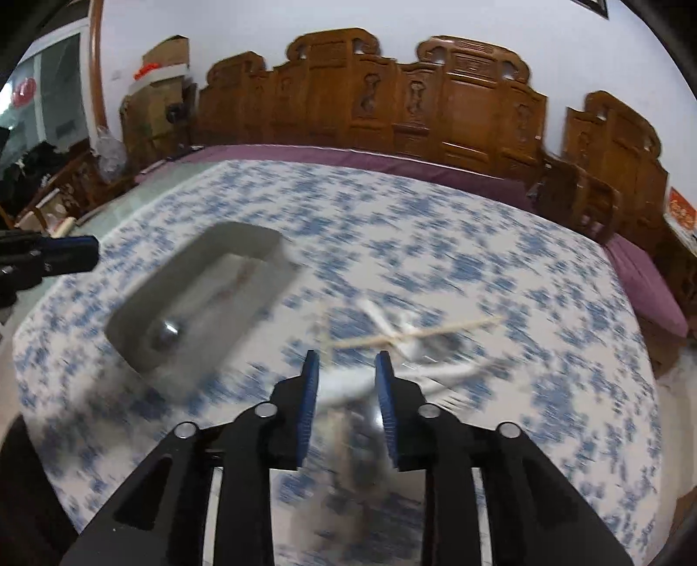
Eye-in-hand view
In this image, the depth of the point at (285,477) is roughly 6.3 inches.
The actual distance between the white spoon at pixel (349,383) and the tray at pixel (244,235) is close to 8.8 inches.
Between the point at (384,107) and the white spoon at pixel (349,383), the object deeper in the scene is the point at (384,107).
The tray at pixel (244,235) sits 12.5 inches from the camera.
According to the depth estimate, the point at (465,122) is 35.6 inches from the camera.
